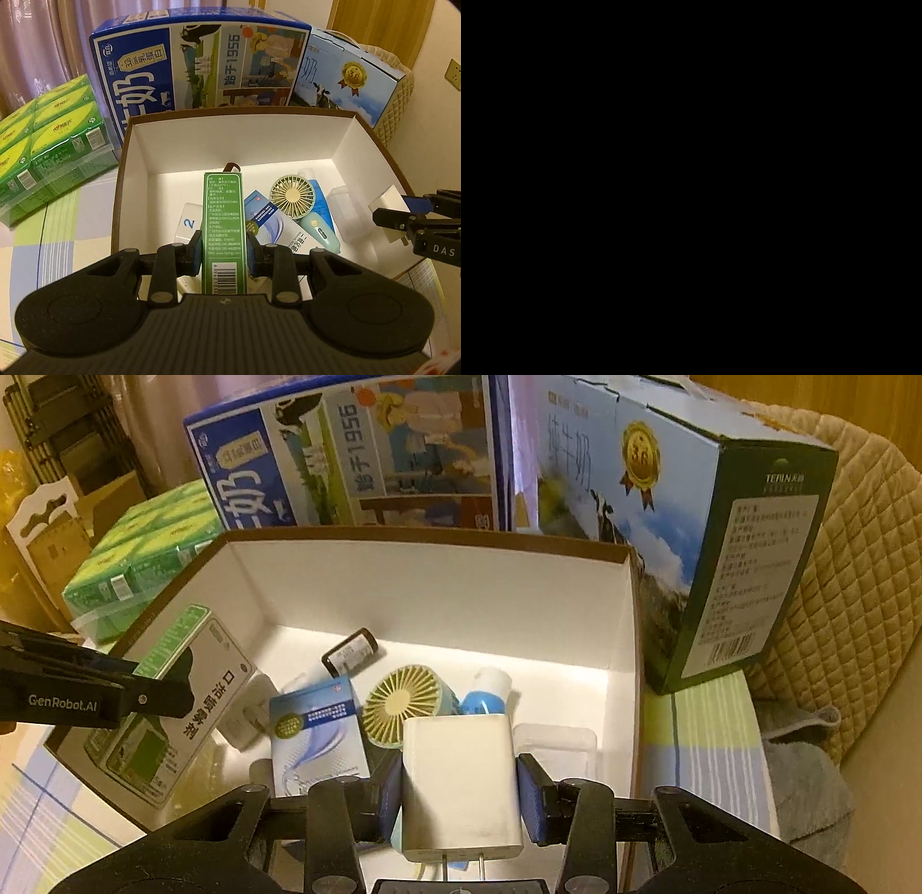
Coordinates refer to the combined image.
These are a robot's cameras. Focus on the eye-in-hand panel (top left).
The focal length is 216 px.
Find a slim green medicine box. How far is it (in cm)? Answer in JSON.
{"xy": [225, 228], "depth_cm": 14.3}
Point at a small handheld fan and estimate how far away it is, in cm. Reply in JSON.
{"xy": [300, 208], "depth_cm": 26.9}
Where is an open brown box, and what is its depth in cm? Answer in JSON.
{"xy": [135, 150], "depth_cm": 25.6}
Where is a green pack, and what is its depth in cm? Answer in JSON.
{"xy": [52, 138], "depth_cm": 23.7}
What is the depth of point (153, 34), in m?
0.189
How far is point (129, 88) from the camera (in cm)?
23.5
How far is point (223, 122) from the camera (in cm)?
27.2
